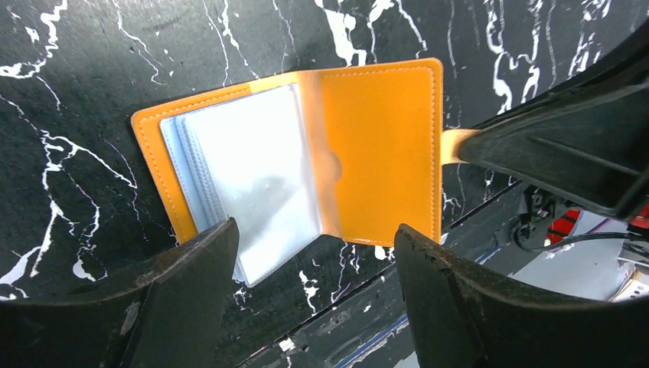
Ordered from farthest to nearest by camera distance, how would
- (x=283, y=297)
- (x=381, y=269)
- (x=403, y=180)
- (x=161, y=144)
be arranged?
(x=381, y=269), (x=283, y=297), (x=403, y=180), (x=161, y=144)

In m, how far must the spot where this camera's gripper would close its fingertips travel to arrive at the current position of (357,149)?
0.051

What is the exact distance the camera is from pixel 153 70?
14.5 centimetres

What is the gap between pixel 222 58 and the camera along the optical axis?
0.158 metres

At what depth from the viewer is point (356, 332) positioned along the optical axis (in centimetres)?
28.3

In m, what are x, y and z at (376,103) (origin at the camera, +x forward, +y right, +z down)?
(0.160, 0.028, -0.041)

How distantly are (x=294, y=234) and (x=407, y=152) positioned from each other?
3.01 inches

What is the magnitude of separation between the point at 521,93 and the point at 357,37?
7.34 inches

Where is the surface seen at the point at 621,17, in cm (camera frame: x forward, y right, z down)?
(33.7, 31.1, -17.5)

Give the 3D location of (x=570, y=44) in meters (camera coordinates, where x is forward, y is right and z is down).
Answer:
(0.306, 0.236, -0.134)

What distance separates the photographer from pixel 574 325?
0.046m

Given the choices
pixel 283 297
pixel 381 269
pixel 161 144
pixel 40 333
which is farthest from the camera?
pixel 381 269

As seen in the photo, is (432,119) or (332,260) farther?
(332,260)

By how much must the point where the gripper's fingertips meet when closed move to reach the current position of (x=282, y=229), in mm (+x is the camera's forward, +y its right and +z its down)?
(34, -17, 6)

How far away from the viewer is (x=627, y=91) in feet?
0.465

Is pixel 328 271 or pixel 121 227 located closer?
pixel 121 227

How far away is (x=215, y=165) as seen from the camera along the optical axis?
0.497ft

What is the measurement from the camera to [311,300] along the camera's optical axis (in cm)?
24.1

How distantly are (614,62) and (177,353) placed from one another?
219 millimetres

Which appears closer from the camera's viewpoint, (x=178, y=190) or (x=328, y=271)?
(x=178, y=190)

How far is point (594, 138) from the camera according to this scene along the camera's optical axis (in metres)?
0.158

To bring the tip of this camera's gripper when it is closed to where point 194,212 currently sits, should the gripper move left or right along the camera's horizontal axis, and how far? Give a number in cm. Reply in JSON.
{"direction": "left", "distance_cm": 5.9}

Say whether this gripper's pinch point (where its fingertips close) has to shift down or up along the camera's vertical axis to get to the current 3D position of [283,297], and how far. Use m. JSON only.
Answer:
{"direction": "down", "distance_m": 0.057}

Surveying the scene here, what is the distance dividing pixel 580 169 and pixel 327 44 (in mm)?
147

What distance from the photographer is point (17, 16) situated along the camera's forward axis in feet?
0.390

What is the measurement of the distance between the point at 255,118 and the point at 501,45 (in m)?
0.215

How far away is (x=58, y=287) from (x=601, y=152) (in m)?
0.268
